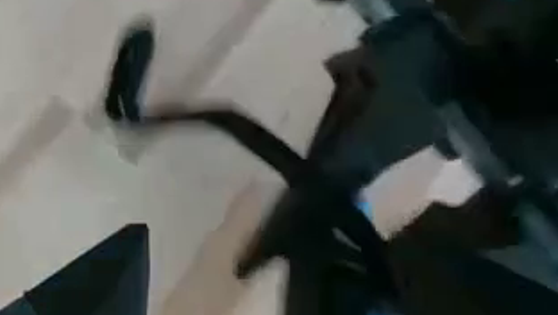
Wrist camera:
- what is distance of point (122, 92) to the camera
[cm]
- 23.8cm
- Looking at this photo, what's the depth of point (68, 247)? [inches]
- 8.7in
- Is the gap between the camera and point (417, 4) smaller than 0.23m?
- Yep
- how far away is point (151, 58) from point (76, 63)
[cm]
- 3.2cm
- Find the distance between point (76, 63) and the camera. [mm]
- 230mm
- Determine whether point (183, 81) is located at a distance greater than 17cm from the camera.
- Yep
